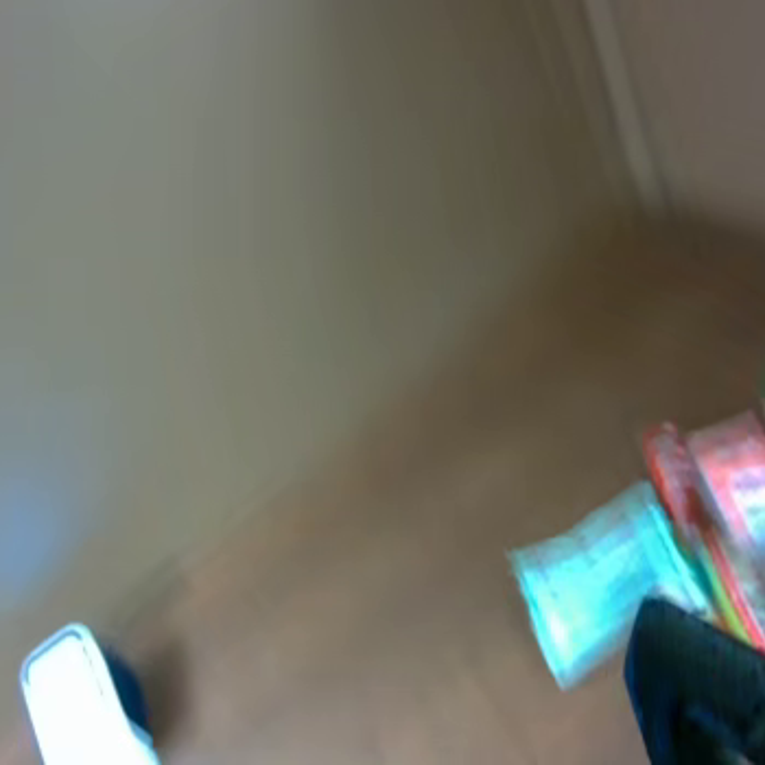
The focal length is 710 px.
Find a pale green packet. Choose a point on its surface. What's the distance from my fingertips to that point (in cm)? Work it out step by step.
Where the fingertips would meet: at (285, 629), depth ≈ 9.5 cm
Pale green packet: at (602, 567), depth ≈ 52.3 cm
Ahead = object depth − fingertip depth = 52.3 − 9.5 = 42.8 cm
Right of the fingertips ≈ 23.4 cm
Down from the fingertips ≈ 11.2 cm
Distance = √(ahead² + right² + down²) = √(42.8² + 23.4² + 11.2²) = 50.0 cm
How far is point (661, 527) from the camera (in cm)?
51.0
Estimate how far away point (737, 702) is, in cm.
7.2
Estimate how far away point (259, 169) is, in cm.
62.3
